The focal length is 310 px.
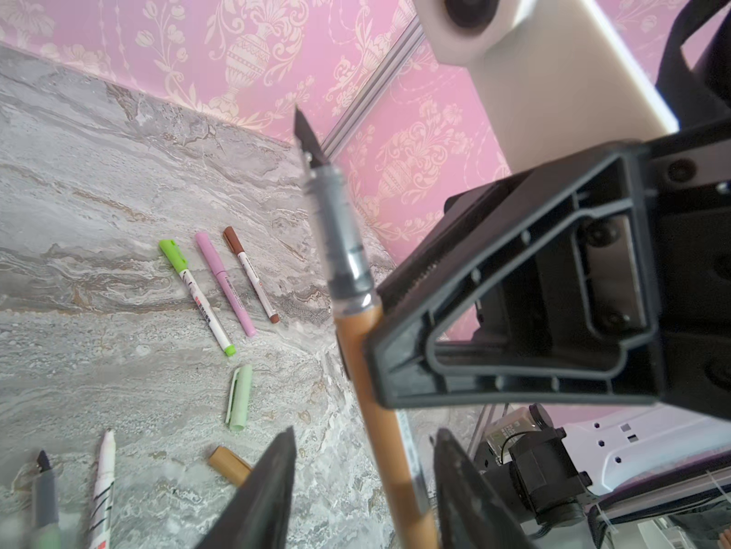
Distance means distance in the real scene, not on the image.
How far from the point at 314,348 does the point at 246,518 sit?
0.346 metres

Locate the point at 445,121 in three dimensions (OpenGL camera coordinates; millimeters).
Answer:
(190, 341, -733)

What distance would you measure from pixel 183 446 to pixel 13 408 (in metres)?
0.105

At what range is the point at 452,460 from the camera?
0.257 ft

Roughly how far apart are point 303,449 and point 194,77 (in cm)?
58.6

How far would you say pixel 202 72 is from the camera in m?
0.536

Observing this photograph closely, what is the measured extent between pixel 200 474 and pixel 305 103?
2.321 feet

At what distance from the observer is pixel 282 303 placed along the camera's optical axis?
41.4cm

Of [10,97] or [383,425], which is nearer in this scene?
[383,425]

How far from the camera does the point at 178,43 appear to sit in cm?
48.3

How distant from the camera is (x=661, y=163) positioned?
0.273 ft

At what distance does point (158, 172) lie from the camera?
400 millimetres

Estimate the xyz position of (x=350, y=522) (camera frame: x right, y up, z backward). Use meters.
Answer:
(-0.015, -0.223, -0.301)

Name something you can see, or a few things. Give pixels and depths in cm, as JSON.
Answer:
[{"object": "thin tan plastic marker pen", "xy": [354, 333], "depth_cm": 6.9}, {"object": "pale green clipped cap", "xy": [239, 397], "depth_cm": 28.9}]

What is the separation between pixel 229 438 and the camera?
10.71 inches

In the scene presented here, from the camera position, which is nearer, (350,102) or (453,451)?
(453,451)

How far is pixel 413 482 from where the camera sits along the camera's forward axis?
76 millimetres

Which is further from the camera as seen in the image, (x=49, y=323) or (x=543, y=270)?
(x=49, y=323)
